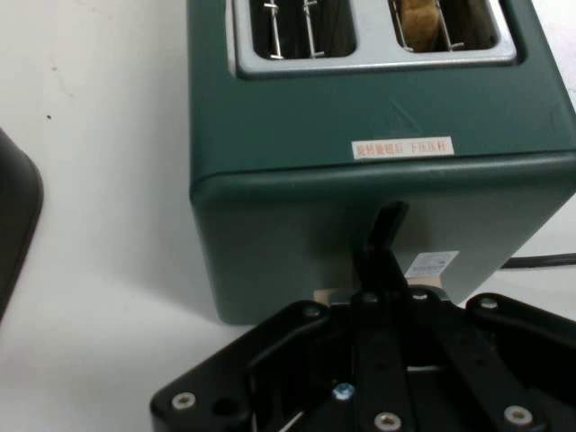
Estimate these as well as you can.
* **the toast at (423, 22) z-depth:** 204 mm
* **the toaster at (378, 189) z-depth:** 161 mm
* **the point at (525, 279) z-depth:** 319 mm
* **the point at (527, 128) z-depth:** 167 mm
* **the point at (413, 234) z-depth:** 191 mm
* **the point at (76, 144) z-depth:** 343 mm
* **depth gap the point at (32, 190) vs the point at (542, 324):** 172 mm
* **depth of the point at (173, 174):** 337 mm
